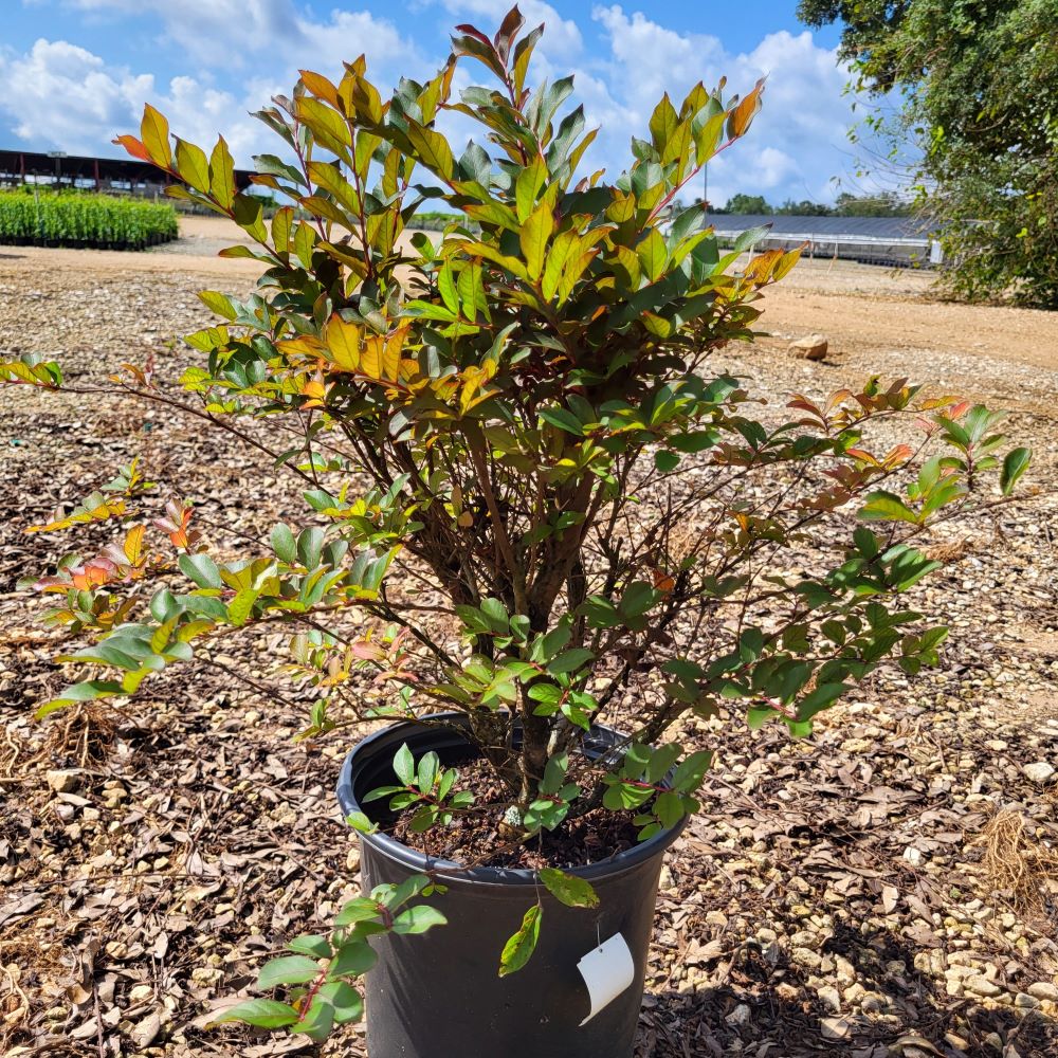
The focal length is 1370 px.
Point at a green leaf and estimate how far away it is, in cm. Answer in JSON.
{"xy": [258, 1014], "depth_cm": 105.4}
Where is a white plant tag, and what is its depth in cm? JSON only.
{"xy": [606, 972], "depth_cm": 135.7}
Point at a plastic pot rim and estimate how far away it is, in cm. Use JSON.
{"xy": [482, 872], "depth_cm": 133.8}
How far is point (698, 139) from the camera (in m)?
1.208
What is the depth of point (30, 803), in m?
1.974
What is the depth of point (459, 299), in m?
1.193
